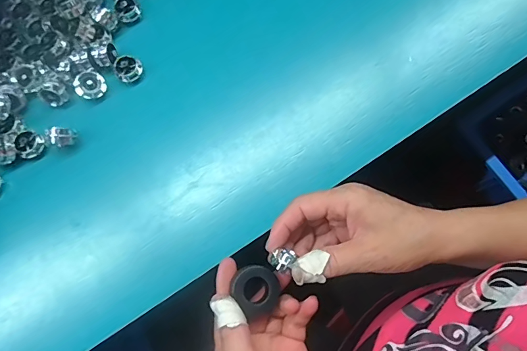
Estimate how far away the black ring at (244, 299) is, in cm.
31.4
